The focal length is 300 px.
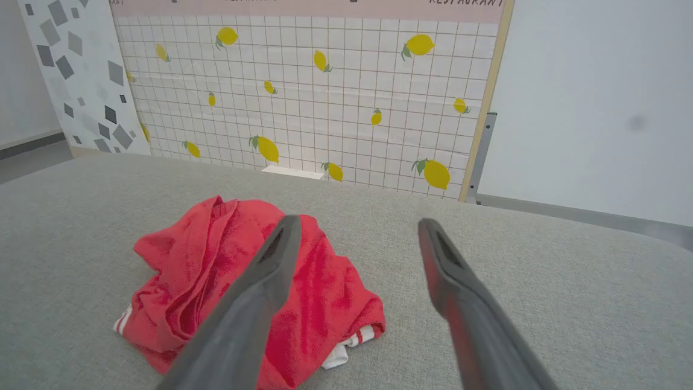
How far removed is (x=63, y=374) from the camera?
195 millimetres

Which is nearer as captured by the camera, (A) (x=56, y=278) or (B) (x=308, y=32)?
(A) (x=56, y=278)

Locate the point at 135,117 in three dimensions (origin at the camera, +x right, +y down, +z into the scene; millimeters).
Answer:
(-853, -314, 1193)

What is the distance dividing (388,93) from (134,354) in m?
0.823

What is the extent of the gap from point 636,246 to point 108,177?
750mm

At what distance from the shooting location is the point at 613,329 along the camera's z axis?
0.784ft

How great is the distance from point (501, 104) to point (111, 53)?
1406mm

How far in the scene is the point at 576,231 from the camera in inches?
15.11

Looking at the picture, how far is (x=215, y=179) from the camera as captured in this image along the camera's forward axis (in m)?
0.470

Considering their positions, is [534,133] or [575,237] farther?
[534,133]

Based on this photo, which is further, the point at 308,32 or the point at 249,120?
the point at 249,120

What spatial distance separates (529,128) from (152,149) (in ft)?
4.757

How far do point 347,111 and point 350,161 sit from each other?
0.165m

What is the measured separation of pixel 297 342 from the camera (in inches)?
7.57

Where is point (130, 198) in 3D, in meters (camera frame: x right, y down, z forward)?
(-0.292, 0.005, 0.399)

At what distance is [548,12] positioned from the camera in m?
0.812

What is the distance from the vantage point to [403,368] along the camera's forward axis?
20.5cm

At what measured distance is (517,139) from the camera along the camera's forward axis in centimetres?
98.4

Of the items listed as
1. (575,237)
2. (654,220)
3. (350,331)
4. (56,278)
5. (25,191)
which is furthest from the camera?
(654,220)

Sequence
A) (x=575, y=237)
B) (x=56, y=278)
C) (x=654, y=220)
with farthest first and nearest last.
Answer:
1. (x=654, y=220)
2. (x=575, y=237)
3. (x=56, y=278)

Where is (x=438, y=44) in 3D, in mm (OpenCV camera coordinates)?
(241, -393, 778)

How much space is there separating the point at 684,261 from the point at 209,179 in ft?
2.134

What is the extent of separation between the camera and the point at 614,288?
28.6 cm
